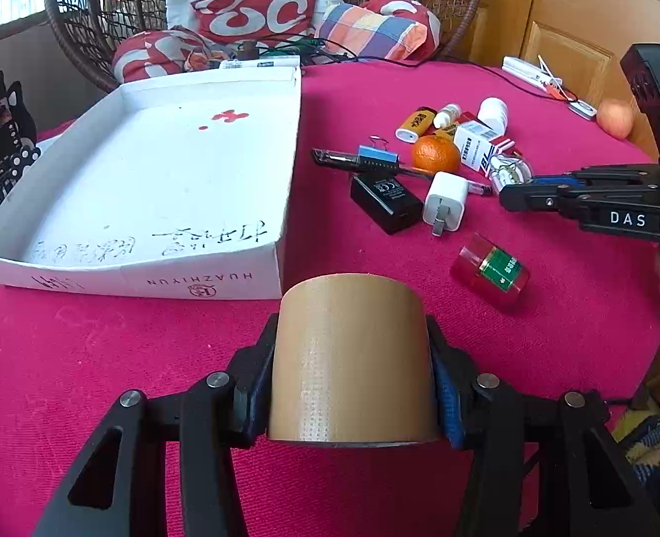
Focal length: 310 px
Which is more close to camera, the red tablecloth at (105, 372) or the brown tape roll at (352, 357)? Answer in JSON.
Answer:
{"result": "brown tape roll"}
What is the depth value of pixel (100, 269)? Measure in mm. Answer in JSON.
Answer:
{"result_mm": 116}
The white tray at (275, 272) from pixel (215, 280), distance? Measure in mm. Answer in JSON.
Answer:
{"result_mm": 30}
depth of pixel (402, 473)
Measure in mm. Answer in JSON.
Answer:
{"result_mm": 106}
In this picture, how far from the camera is pixel (215, 280)? Measure in mm. Answer in JSON.
Answer:
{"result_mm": 139}
Which is further into the scene, the white tray at (275, 272) or pixel (513, 74)? Answer in JSON.
Answer:
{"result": "pixel (513, 74)"}
Tell me by how much pixel (446, 57) is farther from the camera than pixel (140, 314). Measure in mm. Answer in JSON.
Answer:
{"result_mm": 380}
